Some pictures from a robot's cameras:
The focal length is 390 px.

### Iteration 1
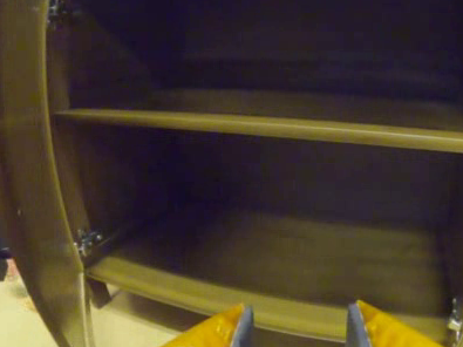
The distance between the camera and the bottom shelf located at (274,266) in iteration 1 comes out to 48.2 centimetres.
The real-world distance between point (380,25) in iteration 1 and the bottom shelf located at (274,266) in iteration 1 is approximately 40.8 centimetres.

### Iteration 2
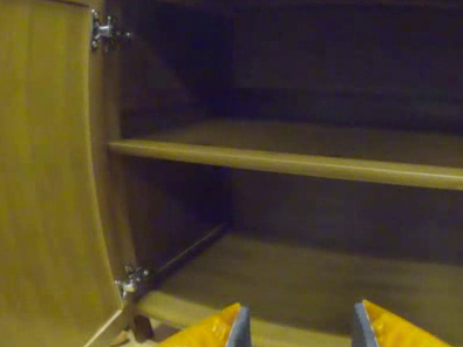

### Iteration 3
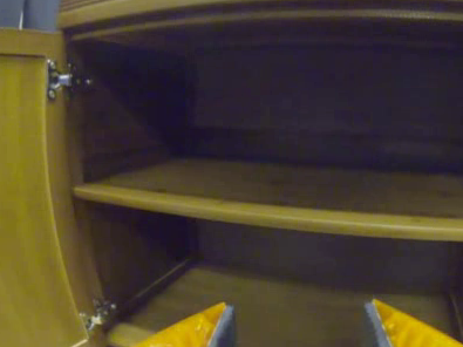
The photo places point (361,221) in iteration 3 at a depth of 28.8 centimetres.
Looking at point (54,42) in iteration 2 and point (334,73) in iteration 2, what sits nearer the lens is point (54,42) in iteration 2.
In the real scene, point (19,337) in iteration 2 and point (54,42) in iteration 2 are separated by 32.8 centimetres, point to point.
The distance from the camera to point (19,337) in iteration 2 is 30.7 centimetres.
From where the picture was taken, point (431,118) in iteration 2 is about 46.9 centimetres away.
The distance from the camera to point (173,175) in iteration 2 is 52.8 centimetres.
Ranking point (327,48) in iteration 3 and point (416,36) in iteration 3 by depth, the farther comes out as point (327,48) in iteration 3.
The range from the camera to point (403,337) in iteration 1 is 11.0 centimetres.
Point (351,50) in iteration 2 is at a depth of 49.2 centimetres.
